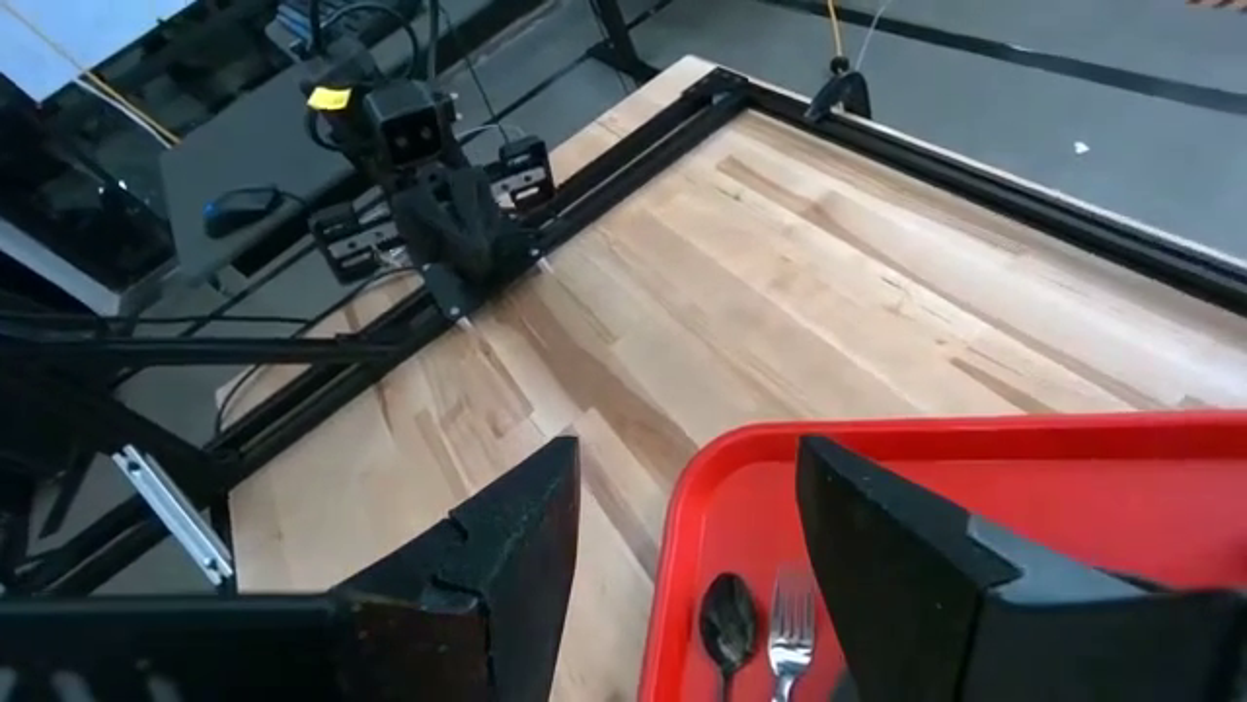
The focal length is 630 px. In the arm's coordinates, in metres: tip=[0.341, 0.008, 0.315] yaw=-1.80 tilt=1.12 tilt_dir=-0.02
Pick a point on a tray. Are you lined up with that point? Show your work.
Tray: at (1119, 486)
Going straight down, the gripper lands: below the image
Gap right in the image ≈ 0.163 m
Gap up in the image ≈ 0.129 m
Image right, in the arm's axes = (cos(yaw), sin(yaw)) = (cos(-1.80), sin(-1.80)) = (-0.227, -0.974)
Image up, in the arm's axes = (-sin(yaw), cos(yaw)) = (0.974, -0.227)
Move = gap right · image right + gap up · image up = 0.163 · (-0.227, -0.974) + 0.129 · (0.974, -0.227) = (0.089, -0.188) m
Target = tip + move = (0.341, 0.008) + (0.089, -0.188) = (0.430, -0.180) m
Distance to move = √(0.089² + (-0.188)²) = 0.208 m
Lined up (within 0.02 m)? 0.208 ≥ 0.02, so no
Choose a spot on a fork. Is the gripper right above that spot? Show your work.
Fork: at (790, 642)
Going straight down, the gripper lands: below the image
Gap right in the image ≈ -0.043 m
Gap up in the image ≈ 0.063 m
Image right, in the arm's axes = (cos(yaw), sin(yaw)) = (cos(-1.80), sin(-1.80)) = (-0.227, -0.974)
Image up, in the arm's axes = (-sin(yaw), cos(yaw)) = (0.974, -0.227)
Move = gap right · image right + gap up · image up = -0.043 · (-0.227, -0.974) + 0.063 · (0.974, -0.227) = (0.071, 0.028) m
Target = tip + move = (0.341, 0.008) + (0.071, 0.028) = (0.412, 0.036) m
Distance to move = √(0.071² + 0.028²) = 0.076 m
Lined up (within 0.02 m)? 0.076 ≥ 0.02, so no
